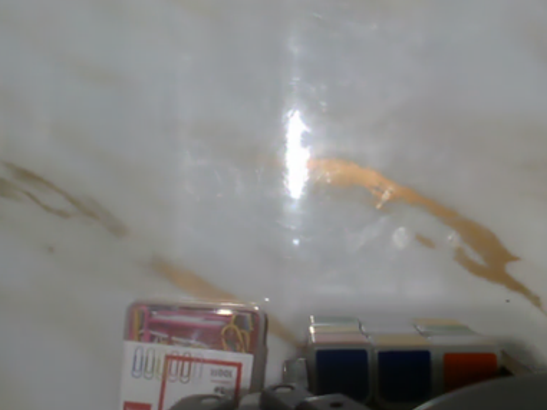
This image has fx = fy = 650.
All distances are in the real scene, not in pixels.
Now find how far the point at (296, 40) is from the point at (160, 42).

Around 57 millimetres

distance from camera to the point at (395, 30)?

Around 268 millimetres

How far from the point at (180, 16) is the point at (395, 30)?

Around 89 millimetres

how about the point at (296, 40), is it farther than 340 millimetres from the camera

No

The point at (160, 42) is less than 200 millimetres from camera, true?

No

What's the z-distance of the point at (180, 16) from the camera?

Around 273 millimetres

